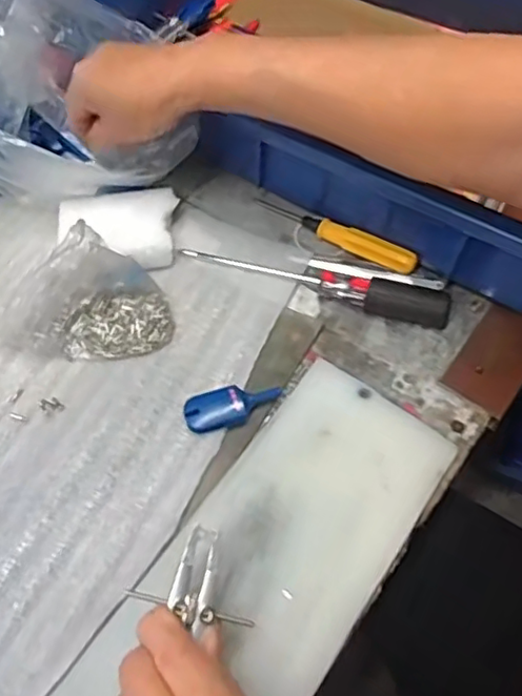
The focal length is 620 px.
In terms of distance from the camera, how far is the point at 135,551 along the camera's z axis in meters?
0.331

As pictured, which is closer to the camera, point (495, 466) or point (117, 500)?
point (117, 500)

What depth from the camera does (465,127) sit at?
29.2 cm

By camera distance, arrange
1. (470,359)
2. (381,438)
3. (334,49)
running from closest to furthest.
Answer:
(334,49) < (381,438) < (470,359)

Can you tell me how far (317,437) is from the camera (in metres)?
0.368

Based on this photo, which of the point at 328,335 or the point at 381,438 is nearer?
the point at 381,438

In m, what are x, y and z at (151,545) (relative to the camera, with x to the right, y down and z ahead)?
(-0.060, 0.104, 0.332)

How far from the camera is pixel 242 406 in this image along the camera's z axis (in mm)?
371

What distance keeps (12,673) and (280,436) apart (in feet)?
0.605

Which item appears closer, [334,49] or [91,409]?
[334,49]

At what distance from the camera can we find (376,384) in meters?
0.399

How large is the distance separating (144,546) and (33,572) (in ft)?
0.202

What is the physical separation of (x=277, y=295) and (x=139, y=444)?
0.135 m

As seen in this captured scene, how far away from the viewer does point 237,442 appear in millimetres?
371

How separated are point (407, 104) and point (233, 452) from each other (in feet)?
0.675

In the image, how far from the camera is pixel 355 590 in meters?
0.332

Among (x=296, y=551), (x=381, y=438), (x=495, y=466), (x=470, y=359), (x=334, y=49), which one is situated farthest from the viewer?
(x=495, y=466)

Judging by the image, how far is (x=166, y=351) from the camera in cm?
39.7

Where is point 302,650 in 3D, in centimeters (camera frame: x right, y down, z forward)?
(1.7, 14.1, 30.8)

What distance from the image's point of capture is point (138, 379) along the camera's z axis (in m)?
0.387

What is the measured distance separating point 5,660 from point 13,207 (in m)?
0.307

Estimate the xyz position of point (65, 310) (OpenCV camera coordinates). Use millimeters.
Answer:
(-128, -24, 389)

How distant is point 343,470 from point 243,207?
212 mm
